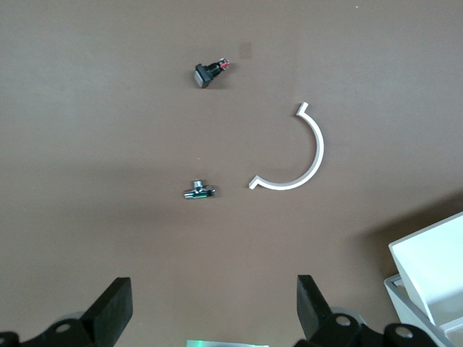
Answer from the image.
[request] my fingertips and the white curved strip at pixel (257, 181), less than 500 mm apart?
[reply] yes
